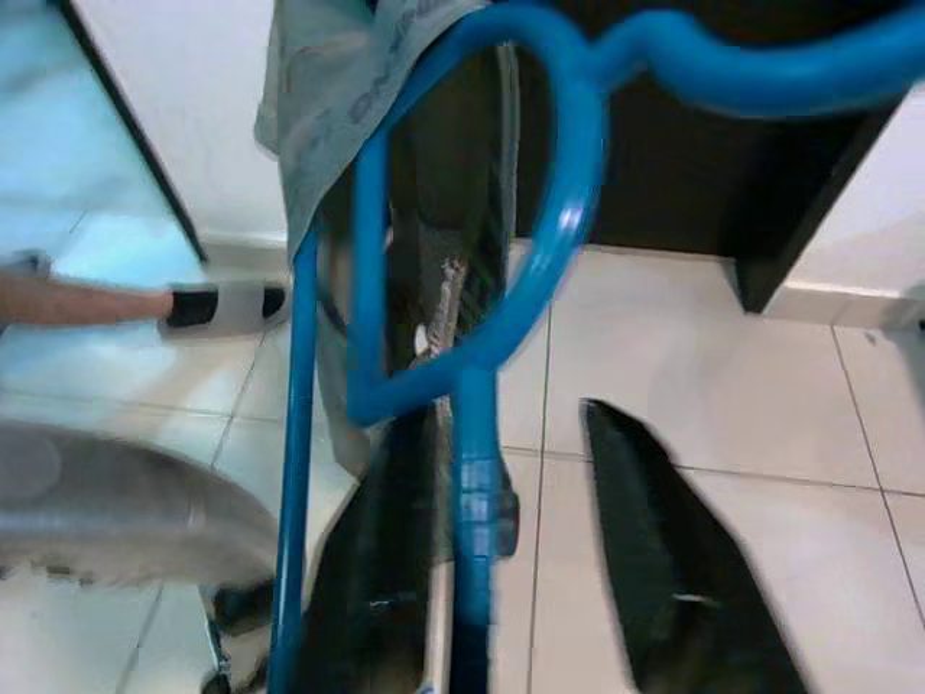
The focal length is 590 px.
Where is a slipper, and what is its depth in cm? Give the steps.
Position in the image: (229, 310)
Opposite edges: (222, 283), (225, 336)
Size in pixels = √((225 − 222)² + (336 − 283)²) = 53 px
Real size ≈ 10.2 cm
Distance from the camera = focal length × real size / size in pixels = 590 × 10.2 / 53 = 113.5 cm
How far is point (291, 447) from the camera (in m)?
0.150
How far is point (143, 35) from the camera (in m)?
0.849
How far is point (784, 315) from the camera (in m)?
1.079
